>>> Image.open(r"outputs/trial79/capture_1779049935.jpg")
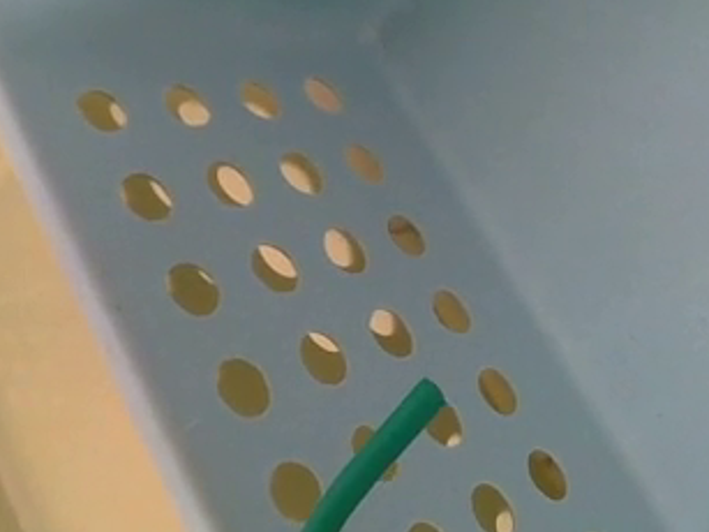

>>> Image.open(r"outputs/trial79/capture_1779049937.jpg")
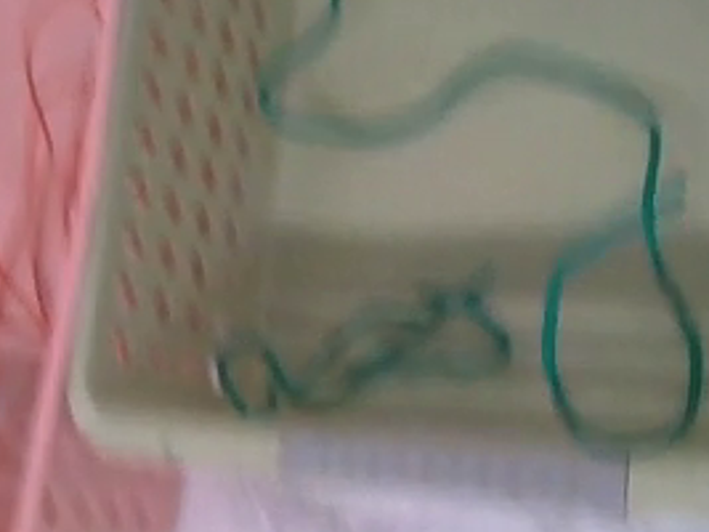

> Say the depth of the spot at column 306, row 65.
Looks like 35.9 centimetres.
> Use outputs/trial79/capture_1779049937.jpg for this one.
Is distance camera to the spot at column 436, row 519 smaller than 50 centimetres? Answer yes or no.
Yes
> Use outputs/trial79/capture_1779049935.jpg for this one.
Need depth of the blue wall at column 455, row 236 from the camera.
It's 15.9 centimetres away.
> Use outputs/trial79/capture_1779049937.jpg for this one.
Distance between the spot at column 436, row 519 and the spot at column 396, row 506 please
1.3 centimetres
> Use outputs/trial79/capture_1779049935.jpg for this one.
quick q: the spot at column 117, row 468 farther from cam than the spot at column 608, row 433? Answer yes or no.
Yes
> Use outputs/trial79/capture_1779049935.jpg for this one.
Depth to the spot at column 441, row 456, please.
The spot at column 441, row 456 sits about 13.1 centimetres away.
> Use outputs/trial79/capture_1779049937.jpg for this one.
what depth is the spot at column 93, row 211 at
Close to 27.9 centimetres.
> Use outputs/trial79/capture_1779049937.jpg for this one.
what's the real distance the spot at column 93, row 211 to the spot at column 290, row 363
I'd say 8.8 centimetres.
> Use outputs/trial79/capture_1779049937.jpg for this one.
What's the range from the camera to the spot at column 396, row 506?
Somewhere near 31.4 centimetres.
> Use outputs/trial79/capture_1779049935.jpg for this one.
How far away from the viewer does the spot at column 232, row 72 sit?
It's roughly 14.4 centimetres from the lens.
